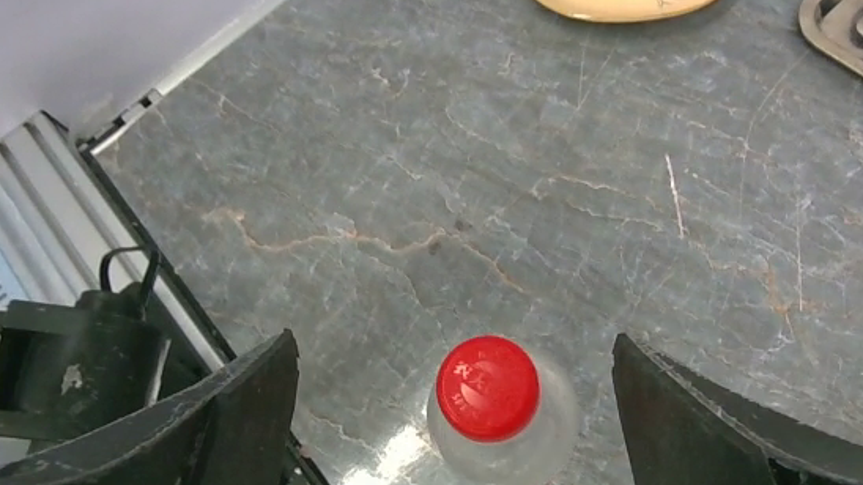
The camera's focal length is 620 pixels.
the red cap physical width: 3.0 centimeters
depth of the red cap: 18.4 centimeters
